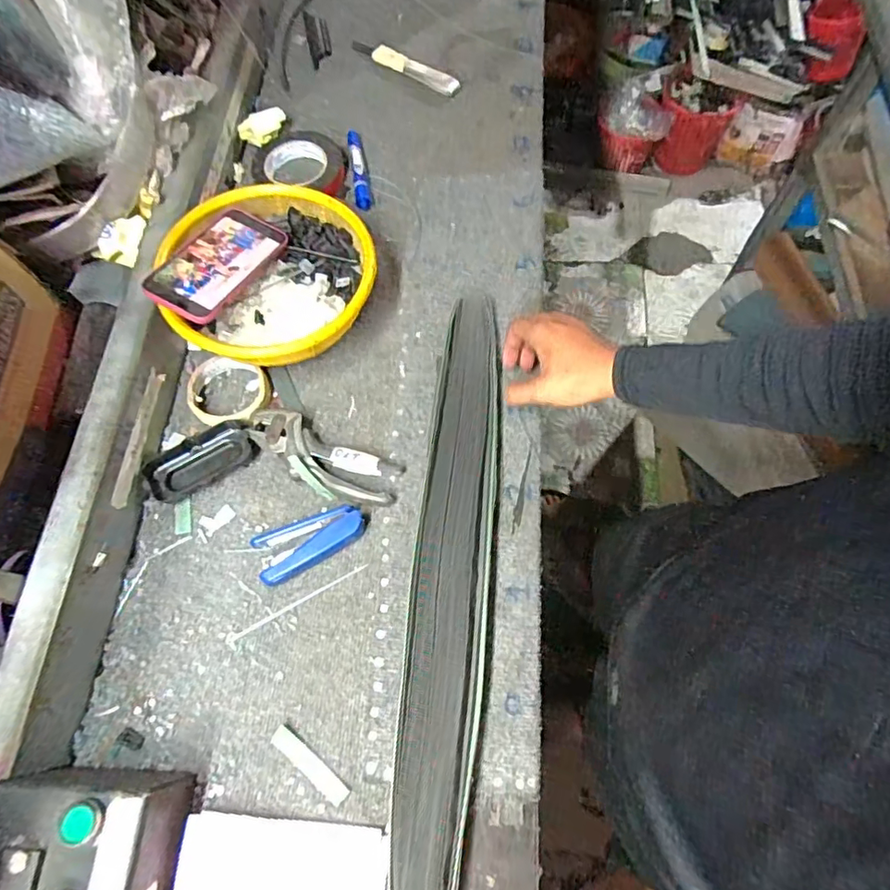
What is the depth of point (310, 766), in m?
0.493
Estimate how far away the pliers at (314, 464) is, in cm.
59.5
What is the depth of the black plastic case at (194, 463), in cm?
60.5
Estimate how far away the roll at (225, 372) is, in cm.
62.6
